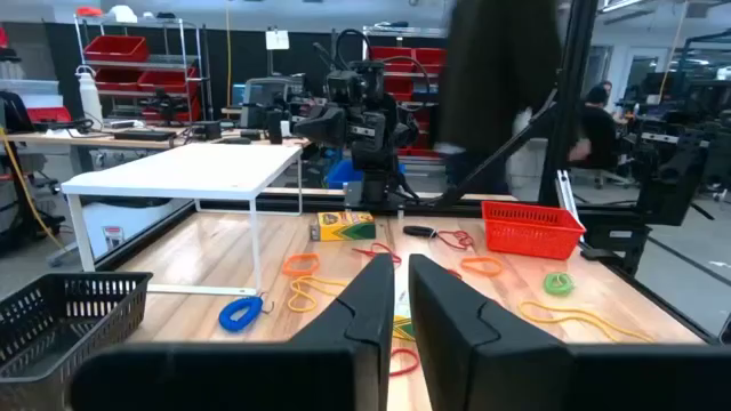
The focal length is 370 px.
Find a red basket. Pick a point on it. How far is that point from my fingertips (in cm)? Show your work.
Where the fingertips would meet: at (402, 273), depth ≈ 11.0 cm
Red basket: at (531, 230), depth ≈ 58.7 cm
Ahead = object depth - fingertip depth = 58.7 - 11.0 = 47.7 cm
Right of the fingertips ≈ 25.0 cm
Down from the fingertips ≈ 1.5 cm
Total distance = √(ahead² + right² + down²) = √(47.7² + 25.0² + 1.5²) = 53.9 cm
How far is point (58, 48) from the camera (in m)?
3.963
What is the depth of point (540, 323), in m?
0.426
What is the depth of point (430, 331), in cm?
8.2
